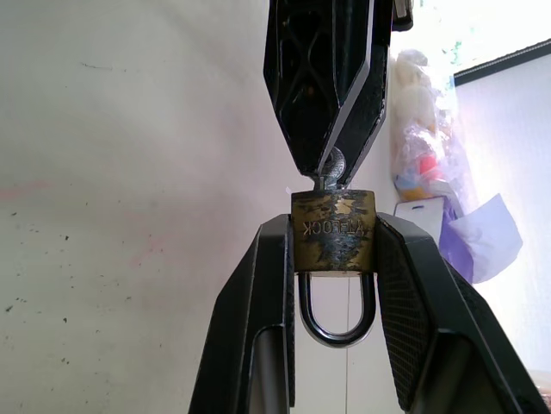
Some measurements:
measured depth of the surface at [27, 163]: 4.3 inches.
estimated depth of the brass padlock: 3.6 inches.
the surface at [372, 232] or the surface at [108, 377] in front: The surface at [372, 232].
